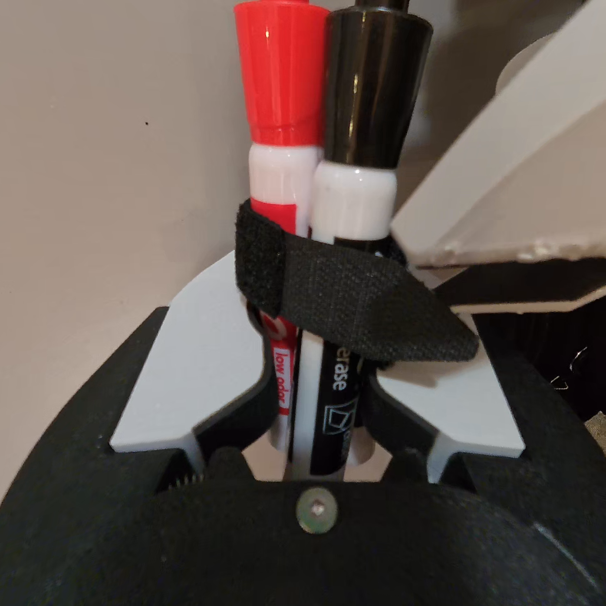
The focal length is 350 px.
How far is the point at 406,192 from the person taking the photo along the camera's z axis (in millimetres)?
142

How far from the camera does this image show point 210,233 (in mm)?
140

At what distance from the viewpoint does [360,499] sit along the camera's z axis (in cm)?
5.4

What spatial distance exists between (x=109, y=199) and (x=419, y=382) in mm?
123

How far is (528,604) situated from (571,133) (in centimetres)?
5.3

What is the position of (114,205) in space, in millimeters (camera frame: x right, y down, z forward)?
(-69, -37, 131)

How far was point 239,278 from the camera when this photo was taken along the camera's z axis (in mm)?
83

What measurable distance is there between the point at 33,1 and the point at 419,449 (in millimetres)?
160

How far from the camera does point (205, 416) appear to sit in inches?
2.75

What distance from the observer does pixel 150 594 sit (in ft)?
0.154

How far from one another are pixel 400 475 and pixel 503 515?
0.049 feet

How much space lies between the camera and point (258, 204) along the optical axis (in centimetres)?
7.4

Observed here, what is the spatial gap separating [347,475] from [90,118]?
0.215 meters

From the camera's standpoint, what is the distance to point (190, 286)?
10.4cm

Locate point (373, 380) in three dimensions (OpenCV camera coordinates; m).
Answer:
(0.015, 0.016, 0.075)

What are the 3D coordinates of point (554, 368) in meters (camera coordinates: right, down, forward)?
(0.202, 0.051, 0.274)

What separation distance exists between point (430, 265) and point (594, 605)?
0.147 ft

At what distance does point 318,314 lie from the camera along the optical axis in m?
0.071
